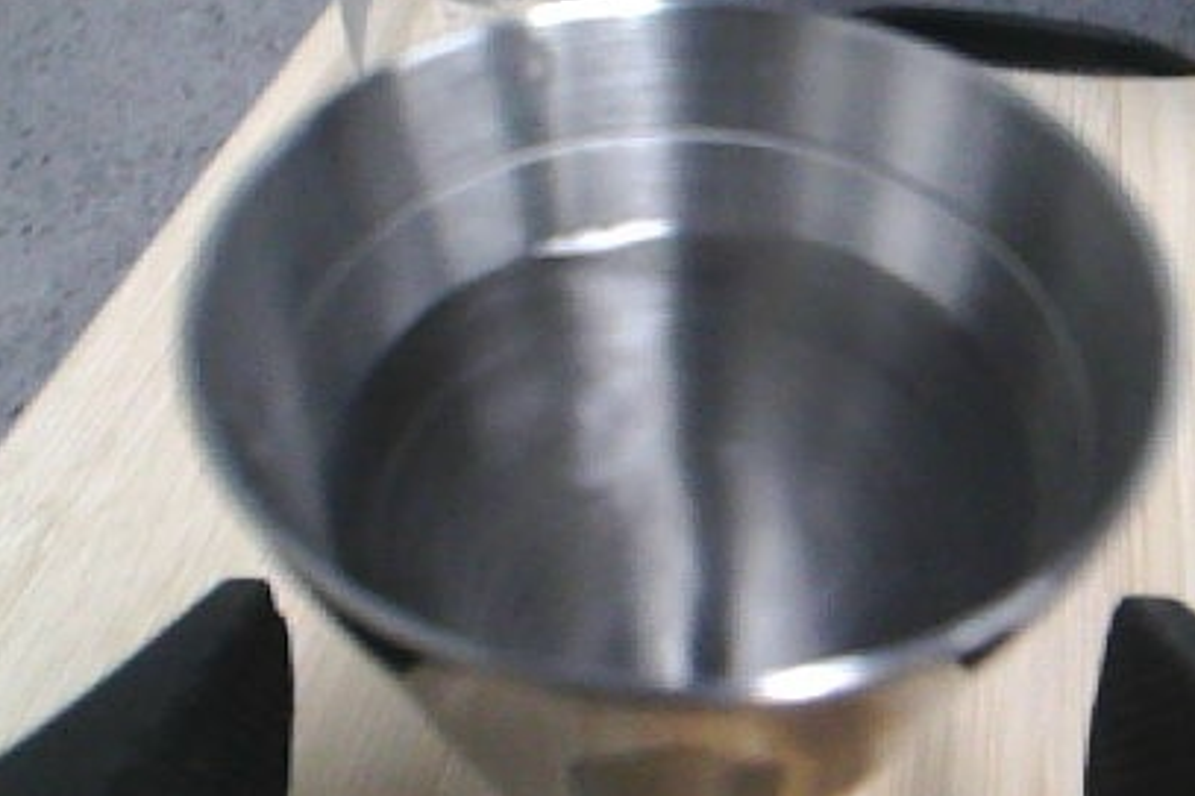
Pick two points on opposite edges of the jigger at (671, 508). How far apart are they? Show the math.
Physical size ≈ 5.1 cm
Edge pixels: (389, 665), (1149, 243)
Size in pixels = √((1149 − 389)² + (665 − 243)²) = 869 px
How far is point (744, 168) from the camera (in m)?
0.112
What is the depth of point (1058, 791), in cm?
17.2
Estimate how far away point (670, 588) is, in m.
0.111
